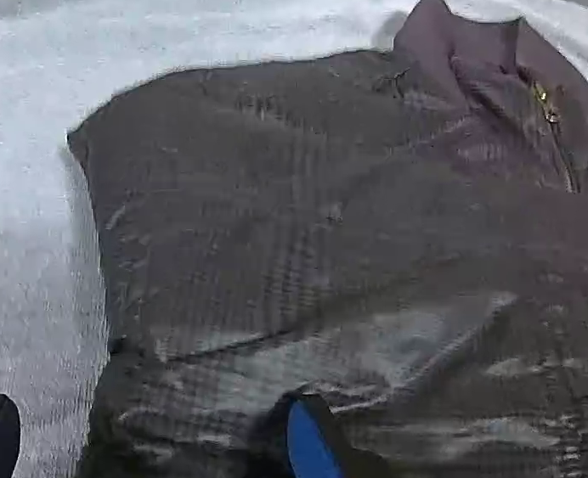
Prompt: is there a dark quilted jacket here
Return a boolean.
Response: True

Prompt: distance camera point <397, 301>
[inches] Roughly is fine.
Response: It's roughly 6 in from the lens.

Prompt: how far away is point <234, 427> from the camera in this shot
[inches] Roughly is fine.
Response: 5 in or so.

